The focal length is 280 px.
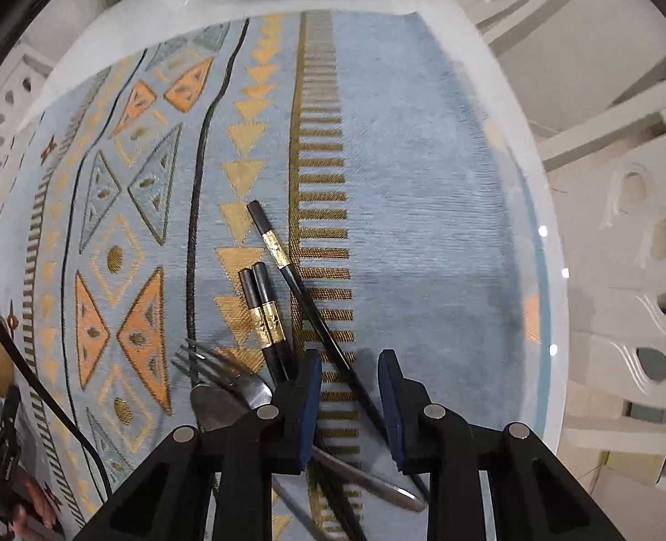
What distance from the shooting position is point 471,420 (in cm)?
13.4

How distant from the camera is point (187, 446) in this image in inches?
2.36

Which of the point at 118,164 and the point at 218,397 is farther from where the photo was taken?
the point at 118,164

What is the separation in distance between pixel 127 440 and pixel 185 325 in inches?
4.25

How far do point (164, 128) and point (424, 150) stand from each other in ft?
0.625

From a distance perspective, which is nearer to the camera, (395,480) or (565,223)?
(395,480)

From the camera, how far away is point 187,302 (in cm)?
14.7

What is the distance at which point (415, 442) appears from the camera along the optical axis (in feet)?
0.212

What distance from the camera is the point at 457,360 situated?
0.458 ft

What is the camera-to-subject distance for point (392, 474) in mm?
129

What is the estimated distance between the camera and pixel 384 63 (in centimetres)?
18.4

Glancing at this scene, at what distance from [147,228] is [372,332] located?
0.156 meters

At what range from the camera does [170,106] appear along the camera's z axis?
0.173 meters

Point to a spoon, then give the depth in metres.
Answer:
(213, 405), 0.131 metres

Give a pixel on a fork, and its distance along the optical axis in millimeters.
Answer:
(215, 371), 138 millimeters

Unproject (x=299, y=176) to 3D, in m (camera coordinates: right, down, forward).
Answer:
(-0.020, -0.055, 0.158)

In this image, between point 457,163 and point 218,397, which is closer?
point 218,397

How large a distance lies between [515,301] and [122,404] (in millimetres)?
270

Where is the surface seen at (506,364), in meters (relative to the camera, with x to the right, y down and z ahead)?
(0.106, 0.056, 0.140)
